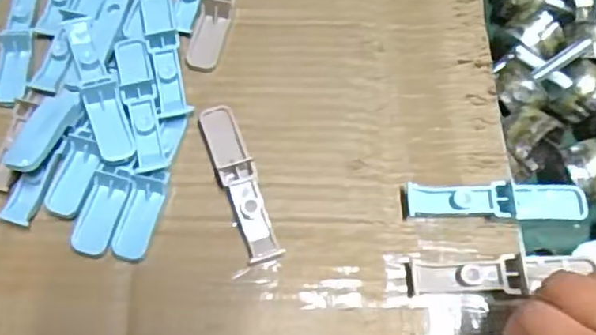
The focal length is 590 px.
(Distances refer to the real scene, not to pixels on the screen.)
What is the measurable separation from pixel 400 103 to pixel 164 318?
195mm

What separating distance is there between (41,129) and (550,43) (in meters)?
0.585

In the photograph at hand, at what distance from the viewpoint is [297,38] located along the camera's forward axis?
0.393 m

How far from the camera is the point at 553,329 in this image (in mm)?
257

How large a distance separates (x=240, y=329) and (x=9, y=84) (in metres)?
0.214

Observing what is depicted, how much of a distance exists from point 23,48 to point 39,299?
16.7 centimetres

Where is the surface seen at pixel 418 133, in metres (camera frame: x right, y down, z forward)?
(0.072, -0.021, 0.371)

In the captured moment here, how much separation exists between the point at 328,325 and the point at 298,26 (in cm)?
19.6

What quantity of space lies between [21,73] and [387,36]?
24.1cm

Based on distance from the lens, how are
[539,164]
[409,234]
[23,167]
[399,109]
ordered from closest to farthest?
[23,167] → [409,234] → [399,109] → [539,164]

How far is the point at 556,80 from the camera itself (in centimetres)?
68.8

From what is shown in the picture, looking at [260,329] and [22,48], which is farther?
[22,48]

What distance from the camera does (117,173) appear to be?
1.087 ft

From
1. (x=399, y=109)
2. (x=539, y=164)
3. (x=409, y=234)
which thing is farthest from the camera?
(x=539, y=164)

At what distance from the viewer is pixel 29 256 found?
32.1 cm

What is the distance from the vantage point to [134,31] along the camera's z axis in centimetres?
37.2

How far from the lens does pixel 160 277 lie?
320 mm

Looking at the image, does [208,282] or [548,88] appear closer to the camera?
[208,282]

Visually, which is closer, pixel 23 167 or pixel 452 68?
pixel 23 167

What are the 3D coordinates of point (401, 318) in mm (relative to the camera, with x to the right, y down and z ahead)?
(54, 82, 323)

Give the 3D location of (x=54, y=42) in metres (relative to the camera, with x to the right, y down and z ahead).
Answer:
(-0.158, -0.081, 0.368)

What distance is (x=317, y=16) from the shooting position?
40.1cm

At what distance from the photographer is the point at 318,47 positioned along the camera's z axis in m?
0.392
